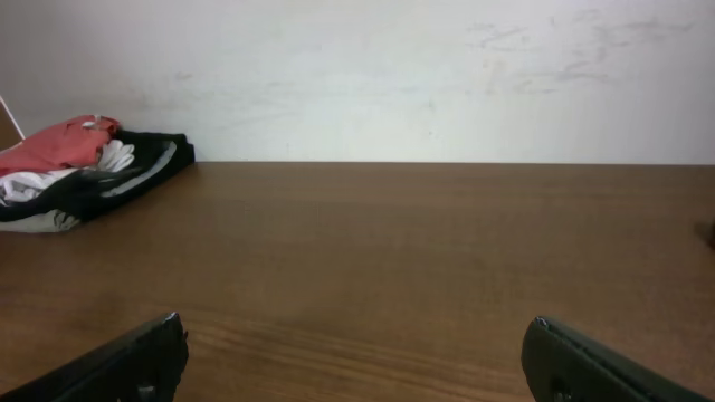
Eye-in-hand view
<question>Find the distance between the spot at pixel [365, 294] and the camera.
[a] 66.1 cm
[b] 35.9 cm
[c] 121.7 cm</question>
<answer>b</answer>
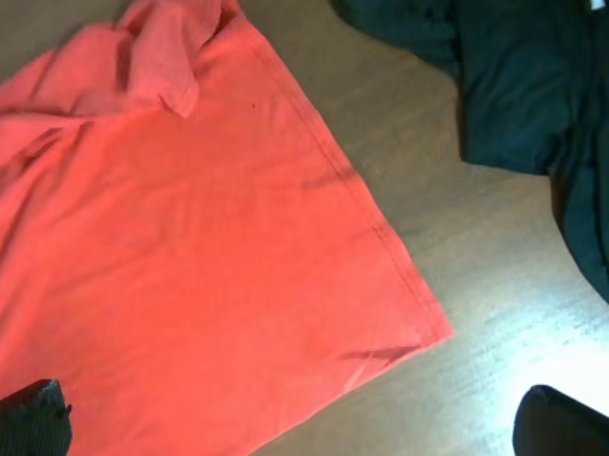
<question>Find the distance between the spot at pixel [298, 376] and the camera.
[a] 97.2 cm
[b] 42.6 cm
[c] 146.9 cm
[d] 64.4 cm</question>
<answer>b</answer>
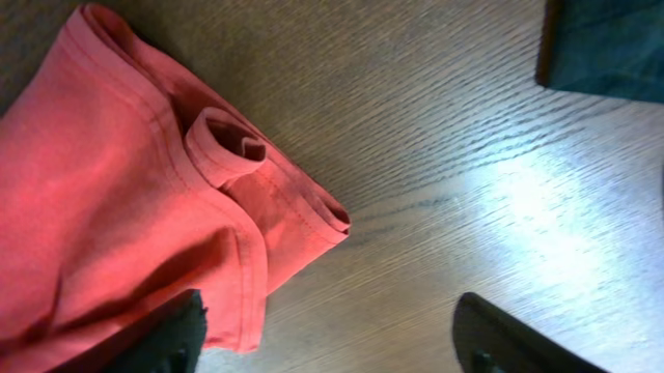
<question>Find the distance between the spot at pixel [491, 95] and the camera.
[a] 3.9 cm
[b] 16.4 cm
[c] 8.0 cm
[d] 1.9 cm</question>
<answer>b</answer>
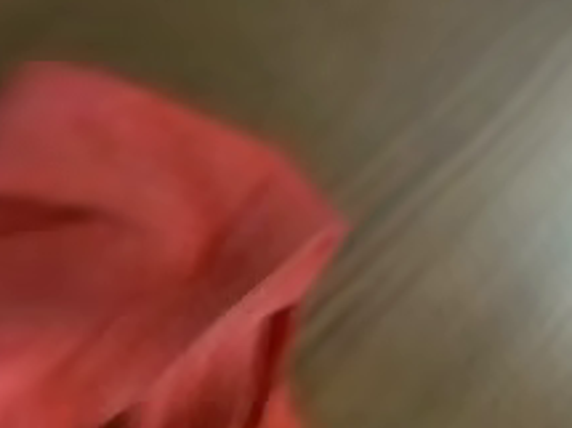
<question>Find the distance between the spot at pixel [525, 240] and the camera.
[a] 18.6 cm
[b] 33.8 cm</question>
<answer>b</answer>
